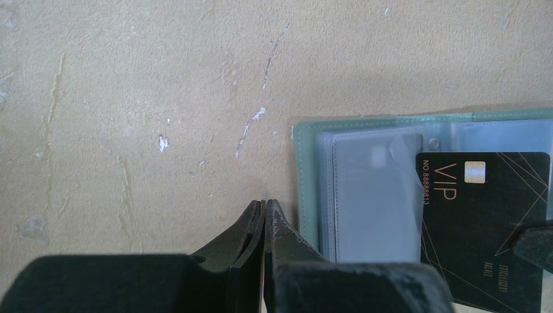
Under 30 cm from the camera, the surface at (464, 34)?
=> Yes.
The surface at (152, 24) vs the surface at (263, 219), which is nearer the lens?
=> surface at (263, 219)
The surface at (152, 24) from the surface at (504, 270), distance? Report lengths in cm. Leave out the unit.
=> 21.3
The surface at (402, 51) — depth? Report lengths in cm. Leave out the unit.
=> 15.2
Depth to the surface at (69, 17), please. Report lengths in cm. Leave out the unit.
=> 13.8
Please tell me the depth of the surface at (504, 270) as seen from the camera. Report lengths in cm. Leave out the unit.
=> 13.6
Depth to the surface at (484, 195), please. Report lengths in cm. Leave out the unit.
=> 13.6
